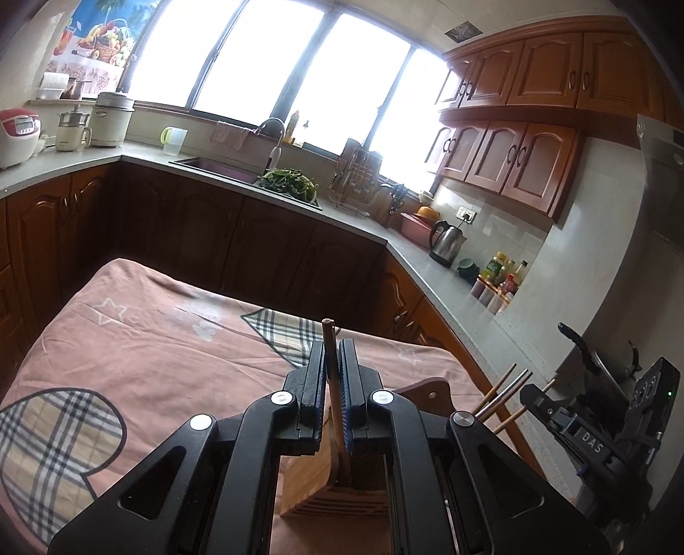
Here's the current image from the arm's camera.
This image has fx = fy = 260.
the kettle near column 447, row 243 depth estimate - 52.9in
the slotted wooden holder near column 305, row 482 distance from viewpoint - 6.3in
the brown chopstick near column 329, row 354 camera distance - 4.4in
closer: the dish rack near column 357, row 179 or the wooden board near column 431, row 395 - the wooden board
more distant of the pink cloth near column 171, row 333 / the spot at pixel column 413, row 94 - the spot at pixel column 413, row 94
